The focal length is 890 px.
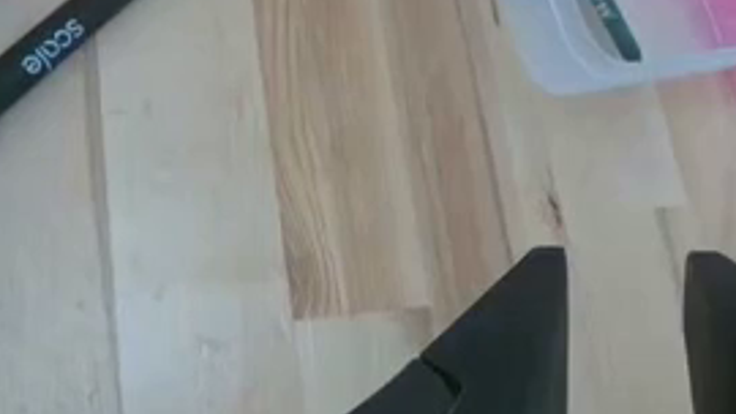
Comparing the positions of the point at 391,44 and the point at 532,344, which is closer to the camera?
the point at 532,344

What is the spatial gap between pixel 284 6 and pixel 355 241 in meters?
0.074

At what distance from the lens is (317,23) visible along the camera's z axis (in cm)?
27.5

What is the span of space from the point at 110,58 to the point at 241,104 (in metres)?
0.035

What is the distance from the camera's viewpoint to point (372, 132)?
0.273m

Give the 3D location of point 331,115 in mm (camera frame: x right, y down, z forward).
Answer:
(-10, -27, 268)

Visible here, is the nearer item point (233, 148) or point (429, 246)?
point (233, 148)

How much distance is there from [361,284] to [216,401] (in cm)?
5.1

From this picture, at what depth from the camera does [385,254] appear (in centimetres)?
26.4

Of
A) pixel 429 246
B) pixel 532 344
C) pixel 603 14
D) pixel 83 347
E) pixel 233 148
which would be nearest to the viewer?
pixel 532 344

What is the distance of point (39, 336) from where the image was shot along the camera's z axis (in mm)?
213

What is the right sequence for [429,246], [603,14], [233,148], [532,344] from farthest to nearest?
[603,14] → [429,246] → [233,148] → [532,344]

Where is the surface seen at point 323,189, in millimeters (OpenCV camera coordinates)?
(-12, -5, 260)

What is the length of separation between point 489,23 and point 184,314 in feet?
0.499

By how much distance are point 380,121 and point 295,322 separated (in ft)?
0.227

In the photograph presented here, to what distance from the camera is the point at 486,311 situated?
86mm

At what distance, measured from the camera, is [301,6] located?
0.900 feet

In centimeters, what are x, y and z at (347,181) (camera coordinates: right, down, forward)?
(-0.5, -0.8, 26.5)

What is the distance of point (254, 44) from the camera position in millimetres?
262

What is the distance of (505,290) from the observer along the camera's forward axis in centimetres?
9.1

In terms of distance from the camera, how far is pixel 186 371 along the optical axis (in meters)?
0.226

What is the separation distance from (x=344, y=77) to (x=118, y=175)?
7.5 centimetres
